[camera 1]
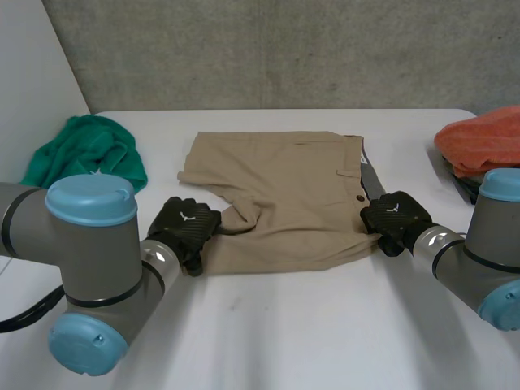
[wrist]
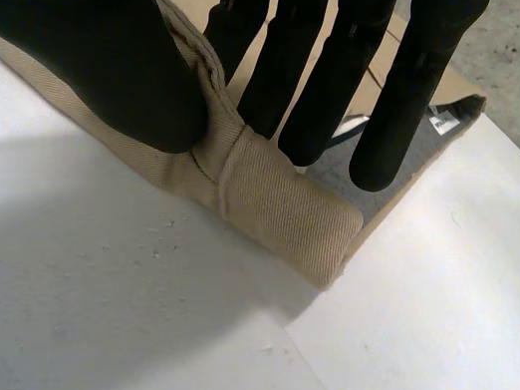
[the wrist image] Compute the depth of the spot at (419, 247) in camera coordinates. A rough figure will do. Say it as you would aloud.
twenty-one centimetres
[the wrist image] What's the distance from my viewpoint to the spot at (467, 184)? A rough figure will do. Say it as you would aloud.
thirty centimetres
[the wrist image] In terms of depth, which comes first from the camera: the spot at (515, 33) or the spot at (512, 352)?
the spot at (512, 352)
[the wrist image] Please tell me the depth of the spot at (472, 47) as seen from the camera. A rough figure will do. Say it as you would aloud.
fifty-six centimetres
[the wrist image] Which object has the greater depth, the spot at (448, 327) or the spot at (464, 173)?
the spot at (464, 173)
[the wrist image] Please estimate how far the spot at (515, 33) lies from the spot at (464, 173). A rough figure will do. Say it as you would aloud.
thirty-four centimetres
